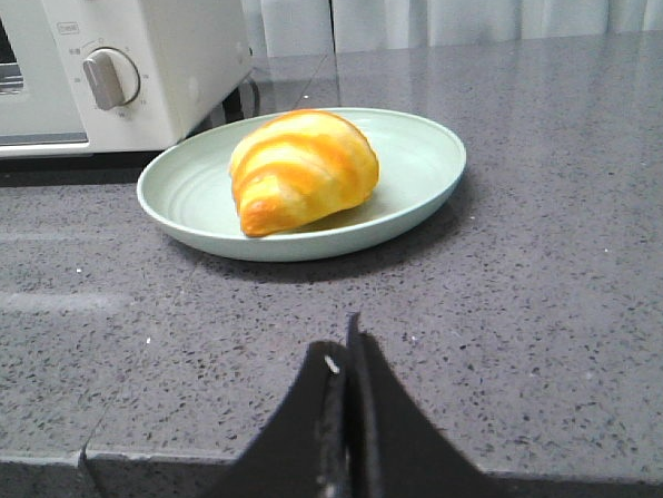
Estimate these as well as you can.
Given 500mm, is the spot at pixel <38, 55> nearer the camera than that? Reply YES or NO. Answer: YES.
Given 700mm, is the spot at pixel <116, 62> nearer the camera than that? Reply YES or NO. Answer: YES.
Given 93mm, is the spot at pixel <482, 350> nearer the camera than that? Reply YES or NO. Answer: NO.
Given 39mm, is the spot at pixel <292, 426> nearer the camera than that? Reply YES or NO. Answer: NO.
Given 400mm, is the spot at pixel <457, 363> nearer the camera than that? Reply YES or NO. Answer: YES.
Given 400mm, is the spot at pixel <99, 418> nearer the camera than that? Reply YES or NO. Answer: YES.
